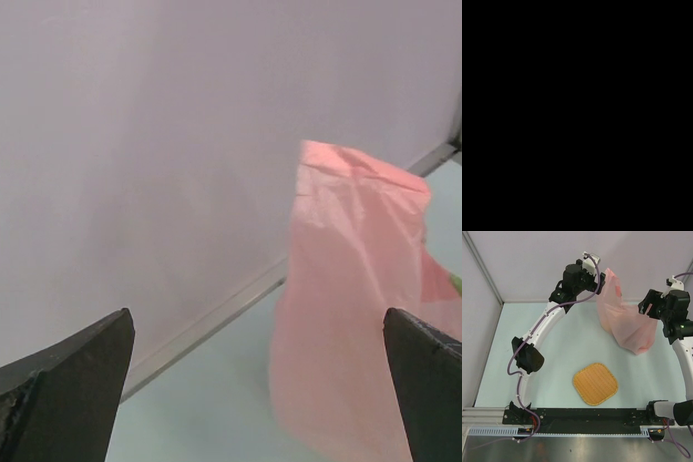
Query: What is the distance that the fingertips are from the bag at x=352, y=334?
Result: 5 centimeters.
